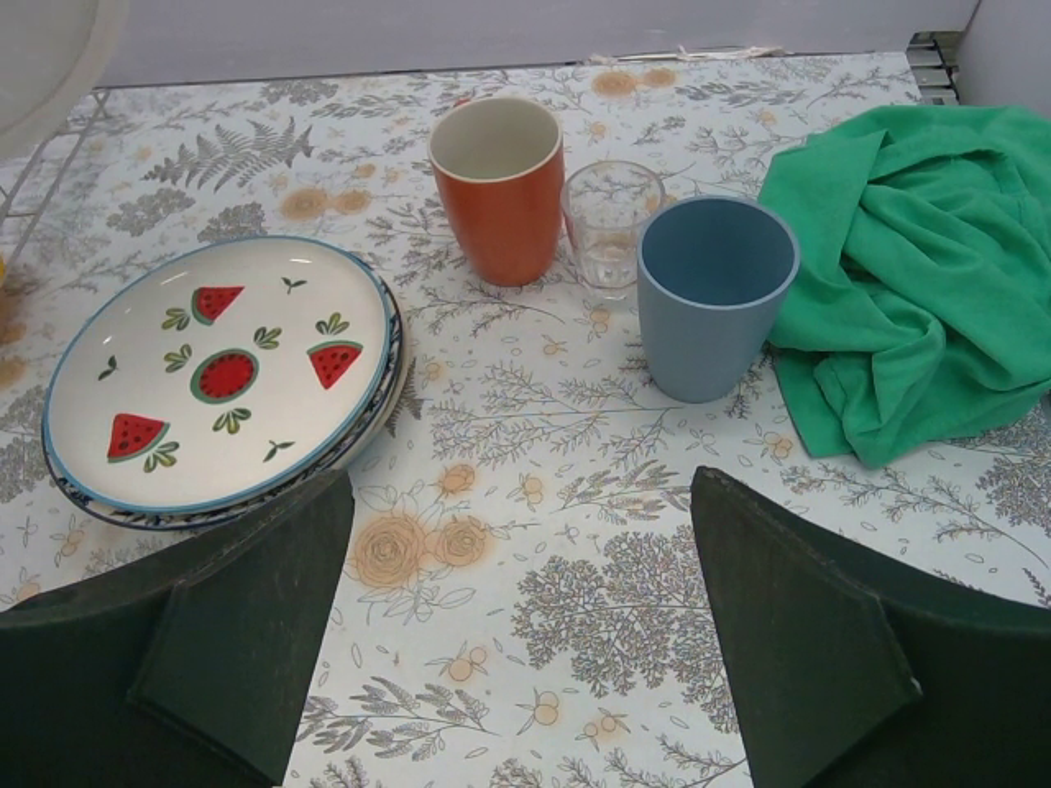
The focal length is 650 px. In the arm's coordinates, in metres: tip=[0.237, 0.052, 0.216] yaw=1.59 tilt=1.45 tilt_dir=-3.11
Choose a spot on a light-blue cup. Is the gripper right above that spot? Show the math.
Light-blue cup: pixel (716, 255)
Going straight down, the gripper lands at: (569, 663)
Offset right in the image ≈ 0.092 m
Offset up in the image ≈ 0.198 m
Image right, in the arm's axes = (cos(yaw), sin(yaw)) = (cos(1.59), sin(1.59)) = (-0.019, 1.000)
Image up, in the arm's axes = (-sin(yaw), cos(yaw)) = (-1.000, -0.019)
Move = offset right × image right + offset up × image up = 0.092 × (-0.019, 1.000) + 0.198 × (-1.000, -0.019) = (-0.200, 0.088) m
Goal = tip + move = (0.237, 0.052) + (-0.200, 0.088) = (0.037, 0.140) m
Length of the move = √((-0.200)² + 0.088²) = 0.219 m
Lined up (within 0.02 m)? 0.219 ≥ 0.02, so no
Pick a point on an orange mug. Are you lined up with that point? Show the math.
Orange mug: pixel (490, 146)
Going straight down, the gripper lands at: (569, 663)
Offset right in the image ≈ -0.037 m
Offset up in the image ≈ 0.303 m
Image right, in the arm's axes = (cos(yaw), sin(yaw)) = (cos(1.59), sin(1.59)) = (-0.019, 1.000)
Image up, in the arm's axes = (-sin(yaw), cos(yaw)) = (-1.000, -0.019)
Move = offset right × image right + offset up × image up = -0.037 × (-0.019, 1.000) + 0.303 × (-1.000, -0.019) = (-0.302, -0.043) m
Goal = tip + move = (0.237, 0.052) + (-0.302, -0.043) = (-0.065, 0.009) m
Length of the move = √((-0.302)² + (-0.043)²) = 0.305 m
Lined up (within 0.02 m)? 0.305 ≥ 0.02, so no
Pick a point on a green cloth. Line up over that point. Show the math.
Green cloth: pixel (910, 335)
Going straight down, the gripper lands at: (569, 663)
Offset right in the image ≈ 0.179 m
Offset up in the image ≈ 0.138 m
Image right, in the arm's axes = (cos(yaw), sin(yaw)) = (cos(1.59), sin(1.59)) = (-0.019, 1.000)
Image up, in the arm's axes = (-sin(yaw), cos(yaw)) = (-1.000, -0.019)
Move = offset right × image right + offset up × image up = 0.179 × (-0.019, 1.000) + 0.138 × (-1.000, -0.019) = (-0.141, 0.176) m
Goal = tip + move = (0.237, 0.052) + (-0.141, 0.176) = (0.096, 0.228) m
Length of the move = √((-0.141)² + 0.176²) = 0.226 m
Lined up already (within 0.02 m)? 0.226 ≥ 0.02, so no
